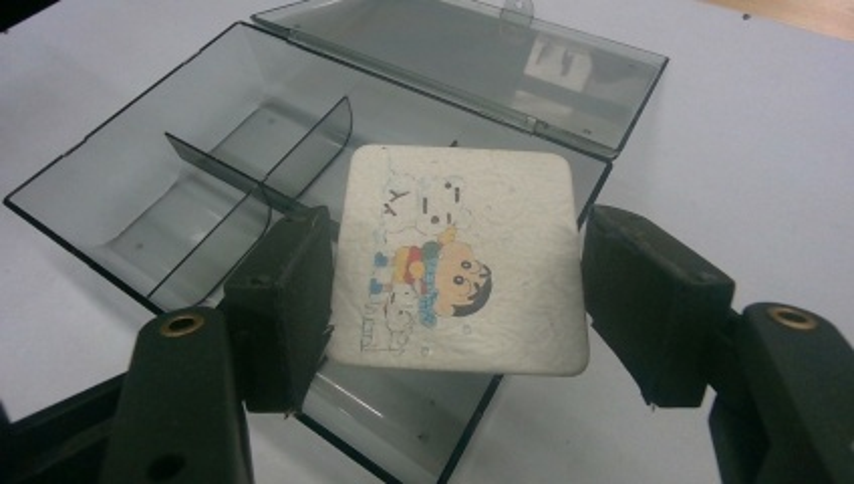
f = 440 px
How do the lid seen at (540,75) and the white square coaster seen at (458,297) compare, which is closer to the camera? Answer: Between the white square coaster seen at (458,297) and the lid seen at (540,75), the nearer to the camera turns out to be the white square coaster.
Planning a pinch grasp on the white square coaster seen at (458,297): how wide is it? Answer: The white square coaster seen at (458,297) is approximately 50 mm in width.
Give the 3D distance separating the lid seen at (540,75) and the white square coaster seen at (458,297). Answer: The straight-line distance between the lid seen at (540,75) and the white square coaster seen at (458,297) is 191 mm.
